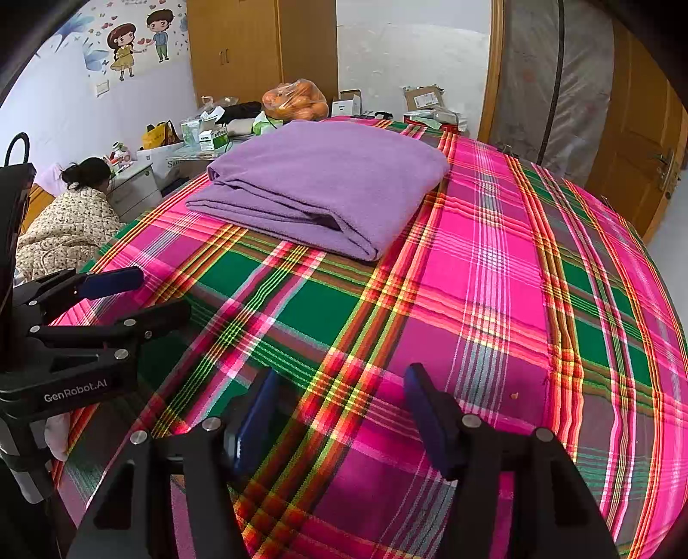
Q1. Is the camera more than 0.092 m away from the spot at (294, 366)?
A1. Yes

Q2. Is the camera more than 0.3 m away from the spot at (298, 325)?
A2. No

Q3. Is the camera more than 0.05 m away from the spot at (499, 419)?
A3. Yes

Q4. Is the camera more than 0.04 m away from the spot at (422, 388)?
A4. Yes

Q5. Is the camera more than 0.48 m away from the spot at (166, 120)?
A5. Yes

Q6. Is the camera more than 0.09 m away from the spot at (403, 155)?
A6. Yes

